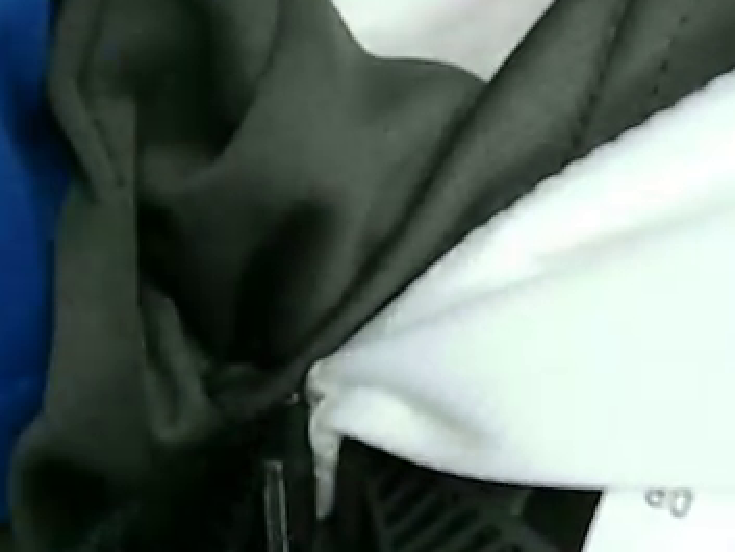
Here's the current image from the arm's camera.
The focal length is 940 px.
1. For this image, determine the depth of the black shirt at pixel (227, 203).
approximately 11.4 centimetres
2. what is distance of the surface at (317, 284) to the camera
approximately 11.6 centimetres
3. Depth estimate for the surface at (348, 382), please.
approximately 11.5 centimetres
4. How far into the scene is the surface at (311, 405), counting from the camera?
approximately 11.8 centimetres
5. In this picture, how far from the camera is the surface at (390, 265)?
approximately 11.6 centimetres
6. If I'm looking through this camera, how far away is the surface at (232, 405)?
approximately 11.7 centimetres
7. Compute the depth of the surface at (175, 432) in camera coordinates.
approximately 11.4 centimetres
